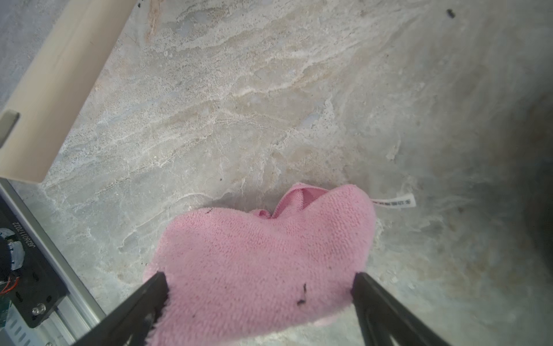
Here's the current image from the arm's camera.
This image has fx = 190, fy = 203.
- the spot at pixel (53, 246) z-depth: 27.0cm
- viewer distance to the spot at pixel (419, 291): 19.7cm
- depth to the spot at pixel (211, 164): 23.1cm
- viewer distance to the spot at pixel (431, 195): 19.6cm
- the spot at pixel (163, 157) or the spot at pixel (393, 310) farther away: the spot at pixel (163, 157)
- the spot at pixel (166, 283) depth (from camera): 9.4cm
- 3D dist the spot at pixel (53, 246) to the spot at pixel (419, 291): 46.0cm
